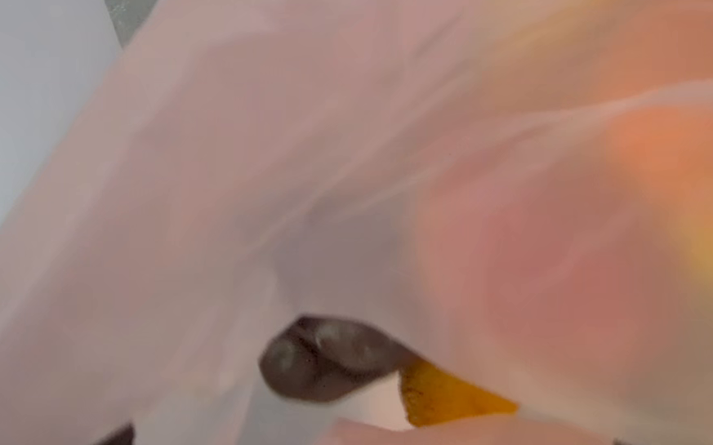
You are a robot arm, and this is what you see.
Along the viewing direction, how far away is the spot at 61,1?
55.3 centimeters.
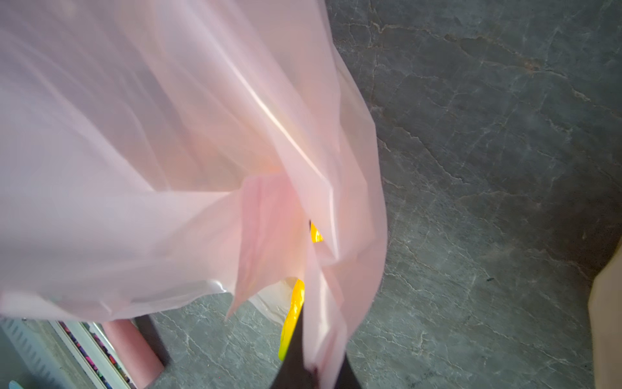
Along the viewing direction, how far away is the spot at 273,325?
22.7 centimeters.
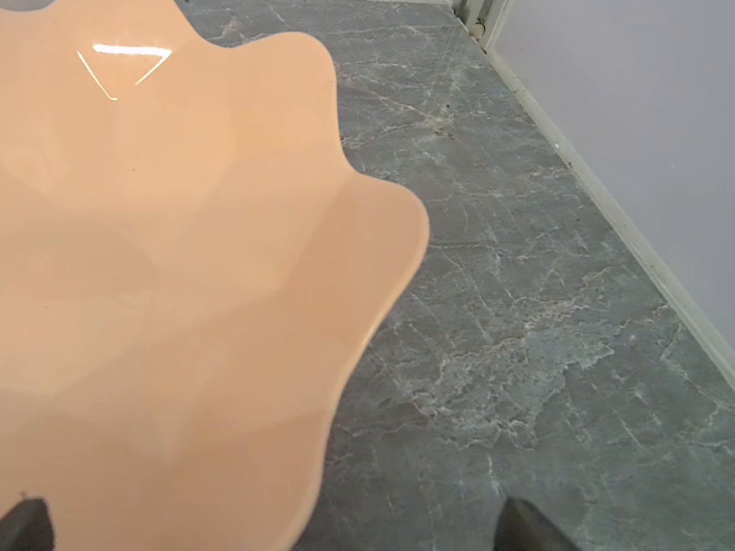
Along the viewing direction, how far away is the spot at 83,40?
17.6 centimeters.
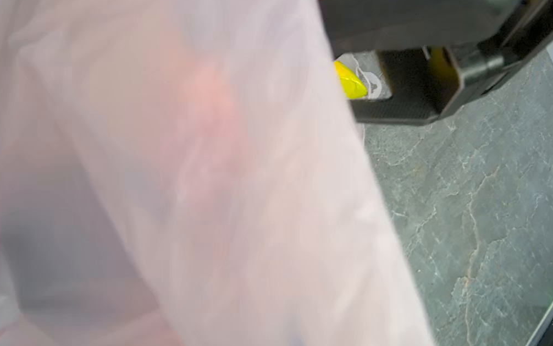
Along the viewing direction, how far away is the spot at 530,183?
44.4 centimeters.
